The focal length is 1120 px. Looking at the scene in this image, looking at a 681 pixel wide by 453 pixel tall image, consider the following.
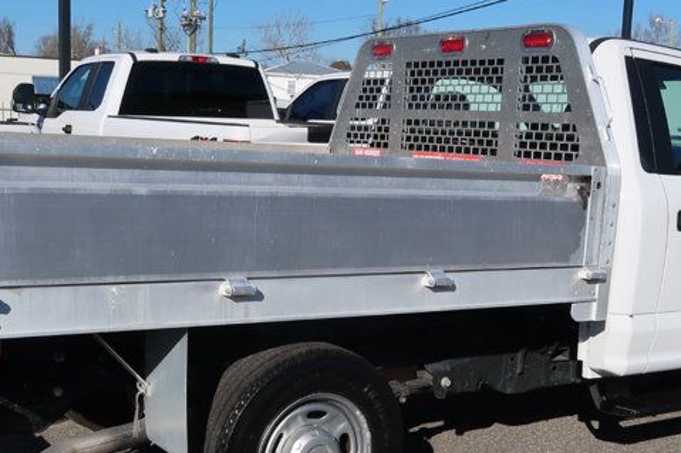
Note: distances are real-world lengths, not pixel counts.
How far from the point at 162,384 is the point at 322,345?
0.64m

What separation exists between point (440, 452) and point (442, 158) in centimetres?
167

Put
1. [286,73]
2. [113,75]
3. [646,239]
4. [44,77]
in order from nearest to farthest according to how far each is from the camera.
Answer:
[646,239] → [113,75] → [286,73] → [44,77]

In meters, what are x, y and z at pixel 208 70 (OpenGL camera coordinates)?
(-1.32, 1.55, -11.30)

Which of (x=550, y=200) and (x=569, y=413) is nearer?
(x=550, y=200)

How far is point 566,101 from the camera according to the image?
17.3 feet

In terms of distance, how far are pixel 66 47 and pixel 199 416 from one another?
1167cm

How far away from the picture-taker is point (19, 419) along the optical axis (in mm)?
4140

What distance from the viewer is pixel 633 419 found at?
6162 millimetres

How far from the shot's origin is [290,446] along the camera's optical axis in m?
4.35

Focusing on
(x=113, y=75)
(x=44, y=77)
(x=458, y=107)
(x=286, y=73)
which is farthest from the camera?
(x=44, y=77)

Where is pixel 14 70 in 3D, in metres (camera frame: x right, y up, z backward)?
(-15.62, 7.48, -54.25)

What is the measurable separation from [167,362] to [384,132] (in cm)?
263

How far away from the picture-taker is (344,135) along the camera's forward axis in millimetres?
6619

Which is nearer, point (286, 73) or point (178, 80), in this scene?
point (178, 80)

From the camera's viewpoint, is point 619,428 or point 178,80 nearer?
point 619,428

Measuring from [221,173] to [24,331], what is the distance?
0.85m

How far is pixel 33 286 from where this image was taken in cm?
364

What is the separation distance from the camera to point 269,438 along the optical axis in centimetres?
428

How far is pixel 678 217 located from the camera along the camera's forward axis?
519 centimetres

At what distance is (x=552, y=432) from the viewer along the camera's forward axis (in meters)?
6.35

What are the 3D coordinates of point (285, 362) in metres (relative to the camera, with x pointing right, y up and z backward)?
(-0.21, -0.52, -4.21)

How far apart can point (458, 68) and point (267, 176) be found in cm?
223
